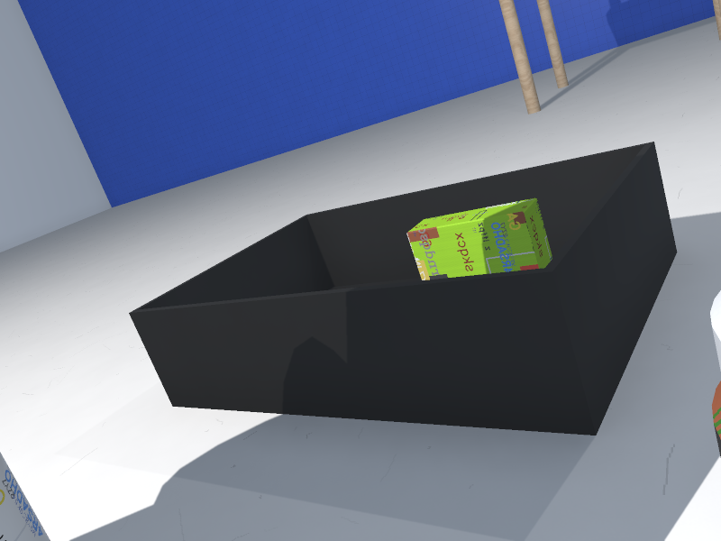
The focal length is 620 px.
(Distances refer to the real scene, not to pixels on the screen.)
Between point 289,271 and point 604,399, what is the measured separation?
32.5 cm

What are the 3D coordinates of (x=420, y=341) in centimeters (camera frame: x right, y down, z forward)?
(2.8, 3.3, 29.1)

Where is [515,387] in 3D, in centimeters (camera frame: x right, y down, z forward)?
(6.8, 5.1, 27.2)

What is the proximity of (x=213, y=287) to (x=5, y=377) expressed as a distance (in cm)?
36.9

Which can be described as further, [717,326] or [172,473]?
[172,473]

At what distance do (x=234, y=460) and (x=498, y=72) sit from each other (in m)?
2.58

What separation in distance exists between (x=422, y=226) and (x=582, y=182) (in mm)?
115

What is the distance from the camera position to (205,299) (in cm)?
47.2

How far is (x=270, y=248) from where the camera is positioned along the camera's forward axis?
52.9 cm

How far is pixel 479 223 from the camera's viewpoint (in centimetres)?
37.0

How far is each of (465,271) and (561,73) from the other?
1.44 meters

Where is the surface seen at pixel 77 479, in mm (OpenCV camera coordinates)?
(-176, 129, 386)

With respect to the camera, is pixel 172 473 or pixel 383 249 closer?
pixel 172 473

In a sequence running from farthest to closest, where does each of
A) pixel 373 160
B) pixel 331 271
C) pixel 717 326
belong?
1. pixel 373 160
2. pixel 331 271
3. pixel 717 326

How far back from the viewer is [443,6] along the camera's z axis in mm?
2642

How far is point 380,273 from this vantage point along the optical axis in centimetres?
54.8

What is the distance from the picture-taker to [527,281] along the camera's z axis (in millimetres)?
247

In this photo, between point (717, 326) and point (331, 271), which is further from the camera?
point (331, 271)

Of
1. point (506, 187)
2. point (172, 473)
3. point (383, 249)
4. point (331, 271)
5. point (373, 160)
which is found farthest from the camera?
point (373, 160)

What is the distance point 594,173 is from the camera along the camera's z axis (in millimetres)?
411

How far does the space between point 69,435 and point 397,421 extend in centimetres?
27.5

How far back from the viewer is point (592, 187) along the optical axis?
0.41 metres

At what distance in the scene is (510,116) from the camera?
56.09 inches
